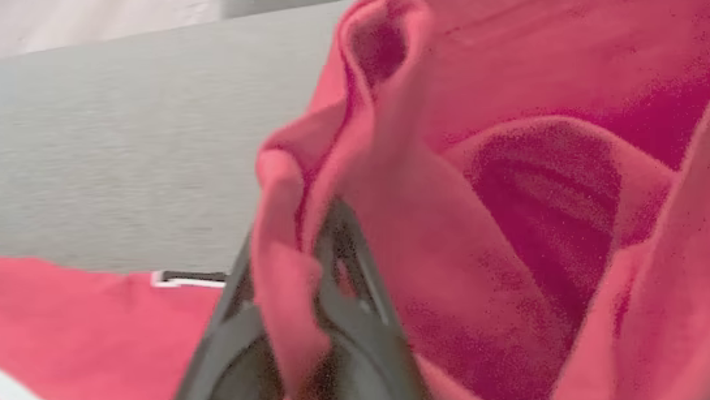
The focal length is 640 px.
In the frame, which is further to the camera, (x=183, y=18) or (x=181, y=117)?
(x=183, y=18)

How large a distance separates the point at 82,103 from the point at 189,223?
15.4cm

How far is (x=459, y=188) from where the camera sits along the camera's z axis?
0.472ft

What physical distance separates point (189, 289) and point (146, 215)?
68 mm

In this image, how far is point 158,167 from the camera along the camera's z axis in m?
0.319

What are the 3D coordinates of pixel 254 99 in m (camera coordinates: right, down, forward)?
(-0.055, -0.055, 0.343)

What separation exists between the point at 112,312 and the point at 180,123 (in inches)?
5.20

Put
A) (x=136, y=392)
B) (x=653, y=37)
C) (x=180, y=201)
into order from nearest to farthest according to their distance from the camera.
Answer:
(x=653, y=37) → (x=136, y=392) → (x=180, y=201)

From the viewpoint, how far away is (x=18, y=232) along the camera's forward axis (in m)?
0.311

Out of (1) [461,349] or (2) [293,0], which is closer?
(1) [461,349]

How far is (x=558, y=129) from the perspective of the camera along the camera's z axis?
0.502 ft

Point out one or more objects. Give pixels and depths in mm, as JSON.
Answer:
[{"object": "garment", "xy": [9, 338], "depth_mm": 243}]

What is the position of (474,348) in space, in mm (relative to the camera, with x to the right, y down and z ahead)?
(28, 35, 156)

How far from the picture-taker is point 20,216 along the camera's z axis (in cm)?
31.9

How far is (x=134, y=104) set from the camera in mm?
369

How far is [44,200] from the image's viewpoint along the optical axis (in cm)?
32.4

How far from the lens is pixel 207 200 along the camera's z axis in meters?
0.294

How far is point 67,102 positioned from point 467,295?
33.0 cm
